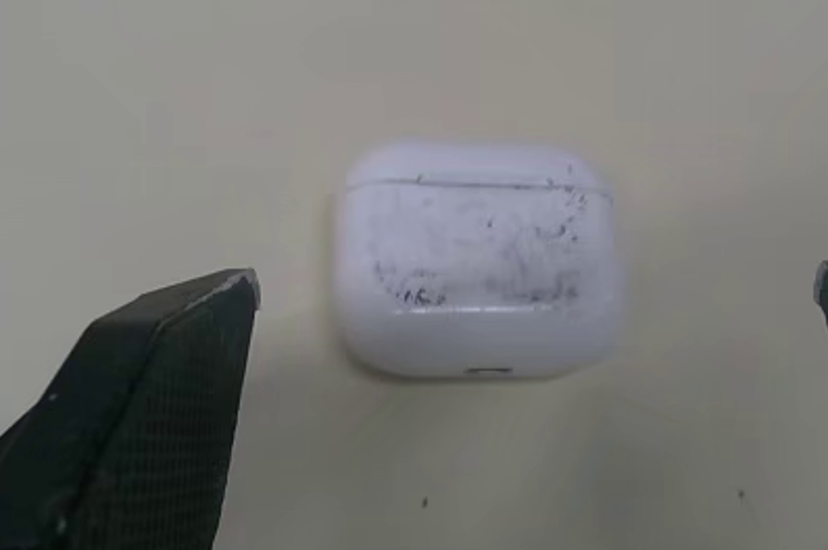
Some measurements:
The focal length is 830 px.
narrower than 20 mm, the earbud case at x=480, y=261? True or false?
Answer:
false
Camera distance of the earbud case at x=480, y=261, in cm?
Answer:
13.6
